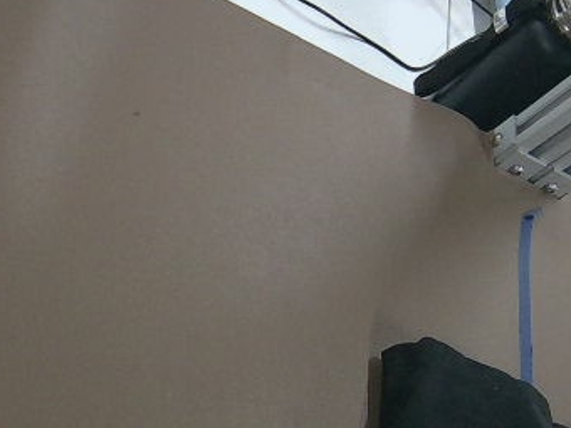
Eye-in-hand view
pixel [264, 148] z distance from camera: 46.3cm
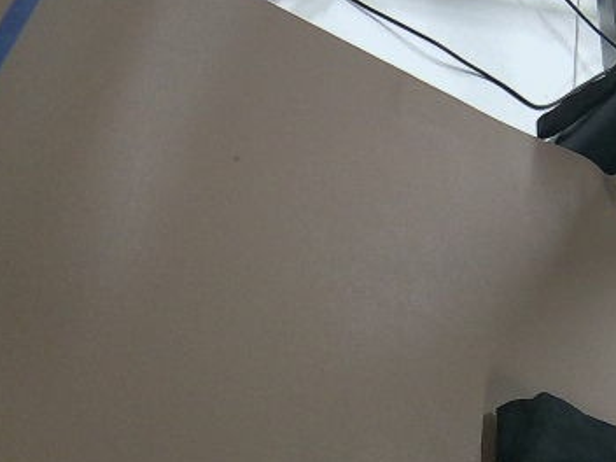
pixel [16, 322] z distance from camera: 34.8cm
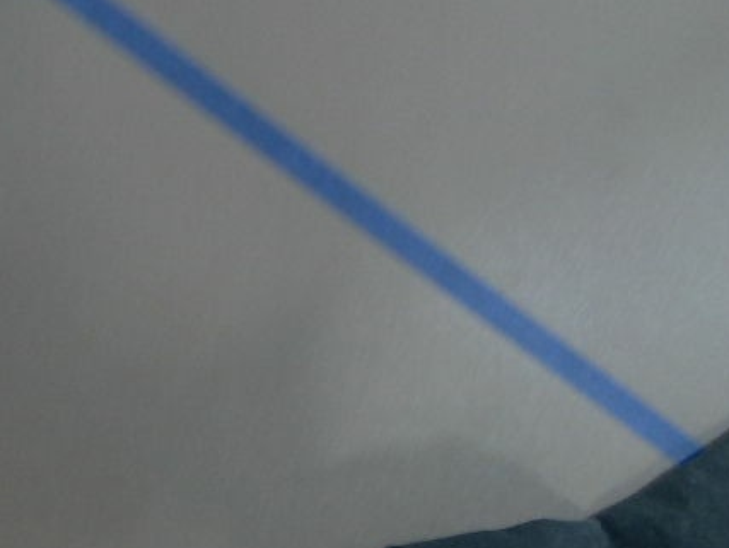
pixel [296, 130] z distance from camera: 21.3cm
